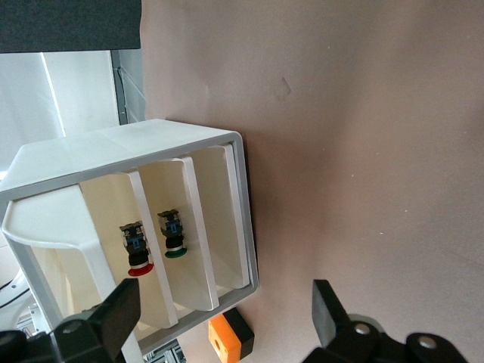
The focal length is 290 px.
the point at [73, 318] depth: 10.9cm
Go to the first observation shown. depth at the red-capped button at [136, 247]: 43.9cm
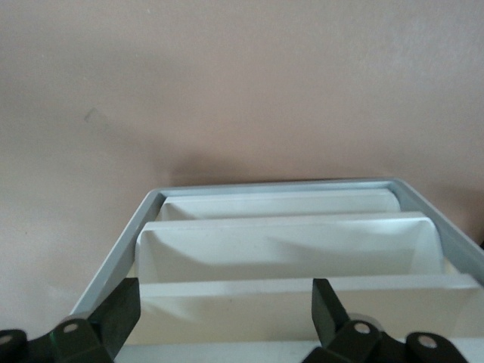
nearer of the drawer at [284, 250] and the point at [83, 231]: The drawer at [284, 250]
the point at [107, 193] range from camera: 35.6cm
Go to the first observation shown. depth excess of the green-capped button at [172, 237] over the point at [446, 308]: 26.5cm
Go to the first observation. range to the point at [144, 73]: 72.9cm
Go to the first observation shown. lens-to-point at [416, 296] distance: 25.6cm
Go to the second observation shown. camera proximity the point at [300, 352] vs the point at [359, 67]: The point at [300, 352]
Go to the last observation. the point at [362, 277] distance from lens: 20.4cm
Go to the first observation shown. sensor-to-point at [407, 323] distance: 27.2cm
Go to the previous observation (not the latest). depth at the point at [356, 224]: 29.3cm
